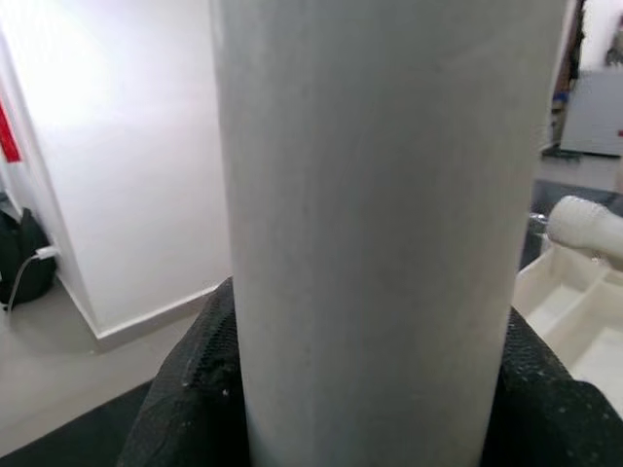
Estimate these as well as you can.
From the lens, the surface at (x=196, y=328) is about 0.07 metres away.
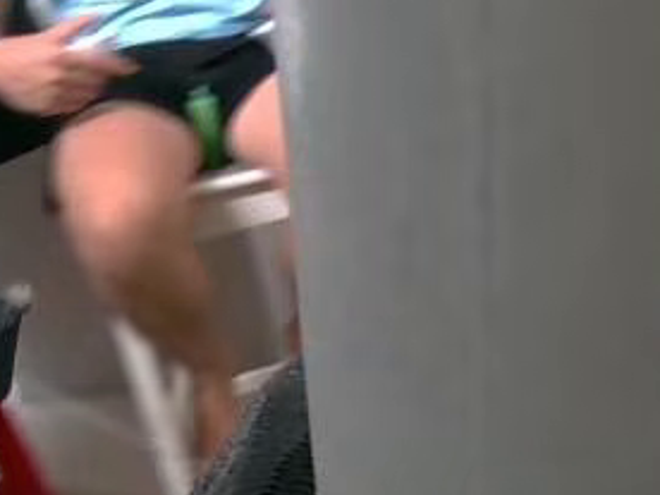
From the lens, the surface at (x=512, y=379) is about 0.05 metres away.
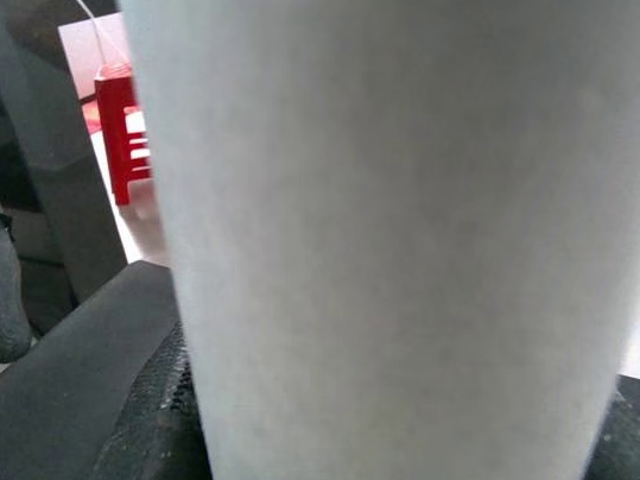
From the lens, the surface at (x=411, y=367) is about 0.05 metres away.
